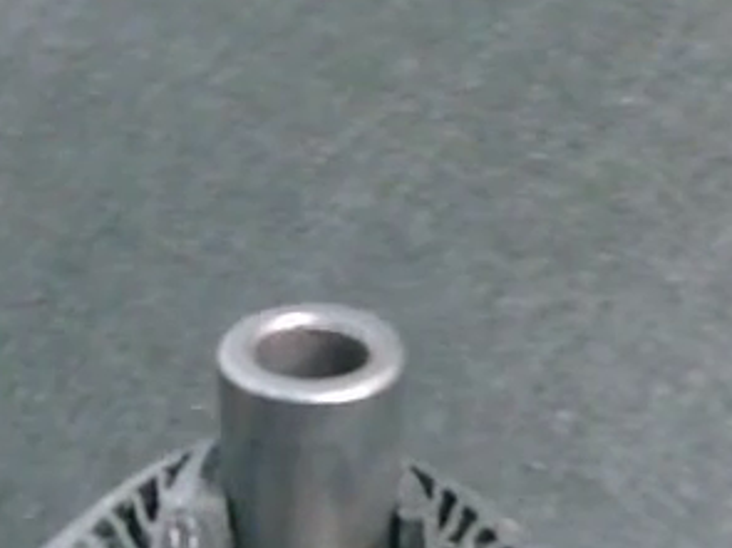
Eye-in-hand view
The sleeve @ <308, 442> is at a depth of 4 in.
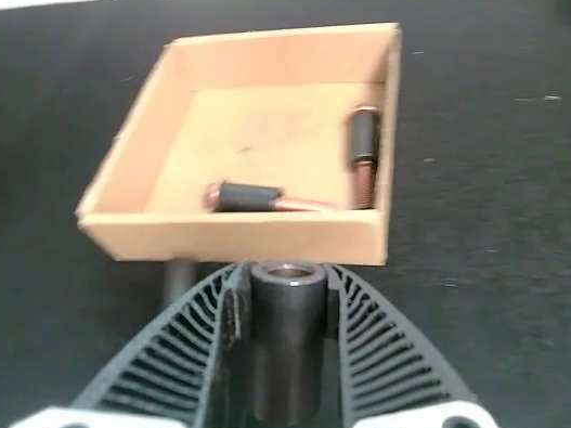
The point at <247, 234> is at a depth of 10 in.
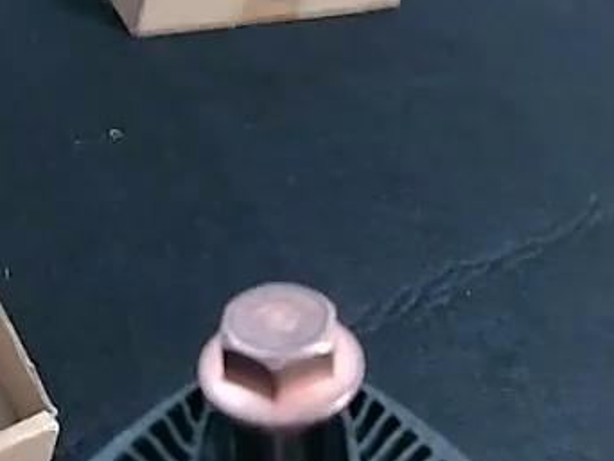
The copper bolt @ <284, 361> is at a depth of 4 in.
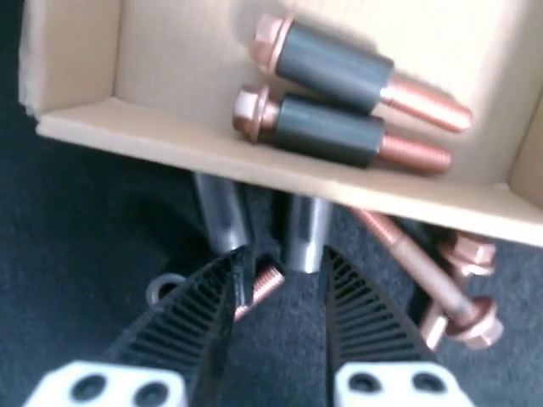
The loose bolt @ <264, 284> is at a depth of 6 in.
